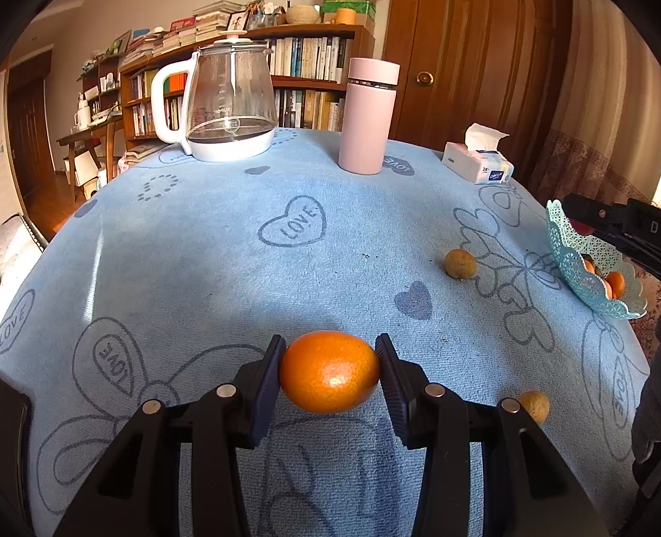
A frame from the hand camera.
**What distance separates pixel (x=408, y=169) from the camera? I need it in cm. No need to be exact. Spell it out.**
Thirty-eight centimetres

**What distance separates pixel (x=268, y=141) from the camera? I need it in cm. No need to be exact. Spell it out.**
Thirty-seven centimetres

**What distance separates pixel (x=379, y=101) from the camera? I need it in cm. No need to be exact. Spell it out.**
Twenty-seven centimetres

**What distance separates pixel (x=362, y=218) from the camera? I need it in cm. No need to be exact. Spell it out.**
Twenty-five centimetres

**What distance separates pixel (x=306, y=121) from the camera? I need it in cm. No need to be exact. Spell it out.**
One hundred one centimetres

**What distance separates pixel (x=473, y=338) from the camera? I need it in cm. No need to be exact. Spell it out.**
Sixteen centimetres

